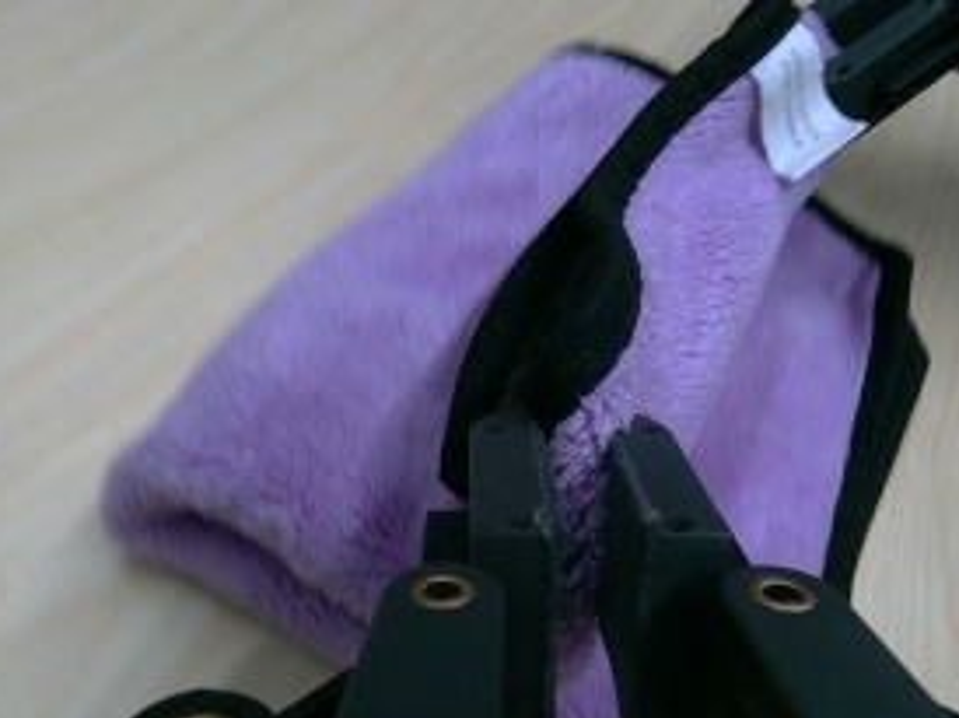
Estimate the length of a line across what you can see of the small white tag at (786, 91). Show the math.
True size ~ 2.7 cm
Opposite edges: (765, 56), (825, 155)
Size in the image = sqrt((825 - 765)**2 + (155 - 56)**2) = 116 px
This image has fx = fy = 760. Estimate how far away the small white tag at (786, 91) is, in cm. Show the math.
Distance = focal length * true size / size in the image = 760 * 2.7 / 116 = 17.7 cm
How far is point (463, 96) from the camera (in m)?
0.272
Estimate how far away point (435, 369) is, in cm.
16.8
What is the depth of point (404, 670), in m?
0.060
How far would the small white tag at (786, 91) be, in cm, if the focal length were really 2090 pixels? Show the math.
Distance = focal length * true size / size in the image = 2090 * 2.7 / 116 = 48.6 cm
